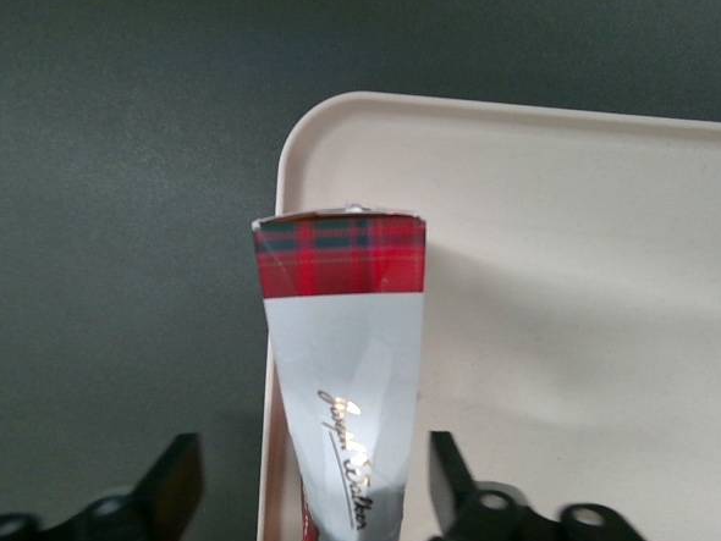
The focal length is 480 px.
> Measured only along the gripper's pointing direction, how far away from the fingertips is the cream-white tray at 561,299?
About 5.6 centimeters.
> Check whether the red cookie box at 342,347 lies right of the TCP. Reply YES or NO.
YES
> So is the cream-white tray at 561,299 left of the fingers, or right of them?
It's right for the cream-white tray at 561,299.
